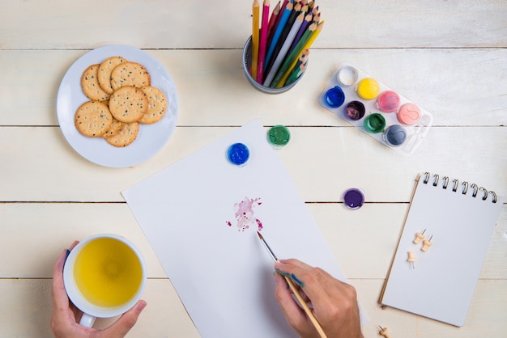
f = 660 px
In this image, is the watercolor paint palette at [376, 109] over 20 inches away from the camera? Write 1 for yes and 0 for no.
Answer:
1
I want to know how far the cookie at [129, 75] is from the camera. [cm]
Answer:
I'd estimate 87.0 centimetres.
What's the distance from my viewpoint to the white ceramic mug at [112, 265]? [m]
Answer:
0.838 metres from the camera.
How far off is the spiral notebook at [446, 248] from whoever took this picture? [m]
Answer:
0.903 metres, roughly.
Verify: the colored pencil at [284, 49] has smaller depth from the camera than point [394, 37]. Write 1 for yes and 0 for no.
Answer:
1
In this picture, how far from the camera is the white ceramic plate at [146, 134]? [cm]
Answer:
It's 87.2 centimetres away.
